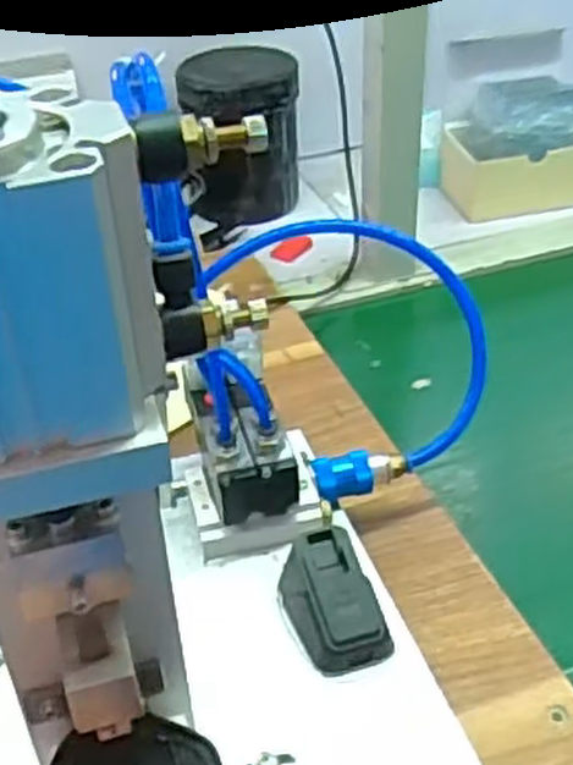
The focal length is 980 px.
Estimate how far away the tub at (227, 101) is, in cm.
96.5
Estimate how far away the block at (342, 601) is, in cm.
48.6
